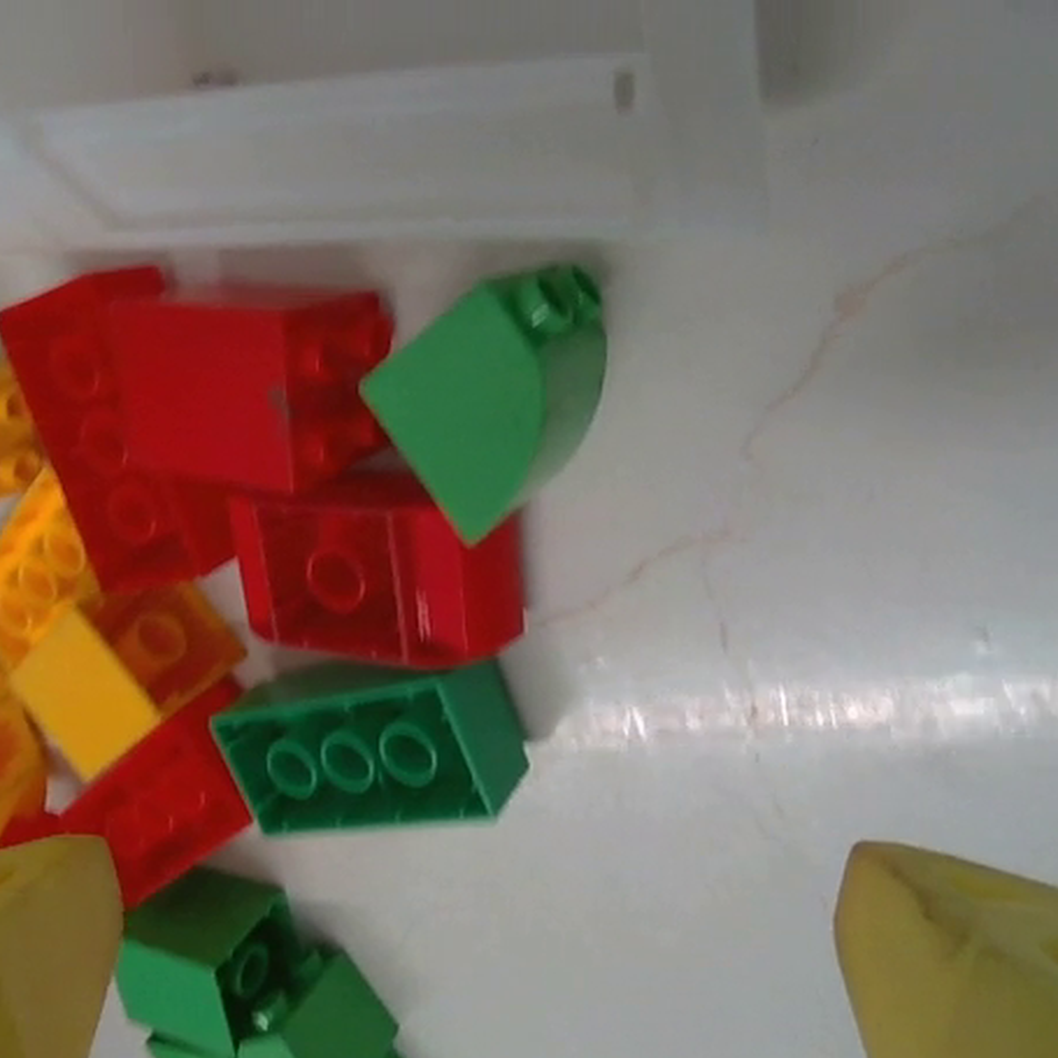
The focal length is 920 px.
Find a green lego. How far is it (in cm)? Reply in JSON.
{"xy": [489, 396], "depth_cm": 13.9}
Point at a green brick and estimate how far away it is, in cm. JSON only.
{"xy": [210, 947], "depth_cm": 23.3}
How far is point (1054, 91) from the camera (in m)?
0.121
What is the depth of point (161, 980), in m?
0.237
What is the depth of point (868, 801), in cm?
16.9
